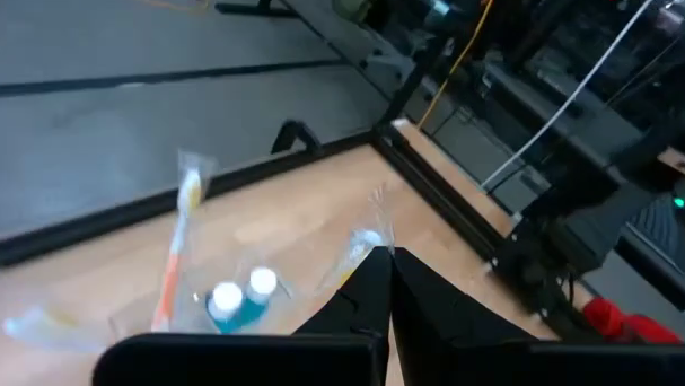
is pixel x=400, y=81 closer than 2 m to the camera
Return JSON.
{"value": false}
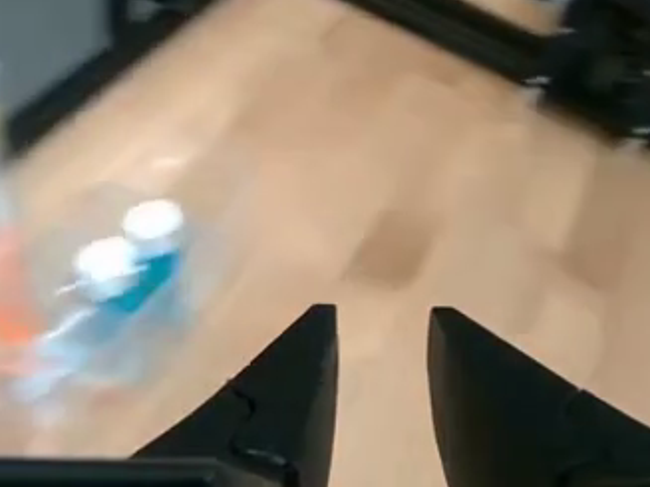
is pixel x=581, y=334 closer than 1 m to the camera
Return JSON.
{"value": true}
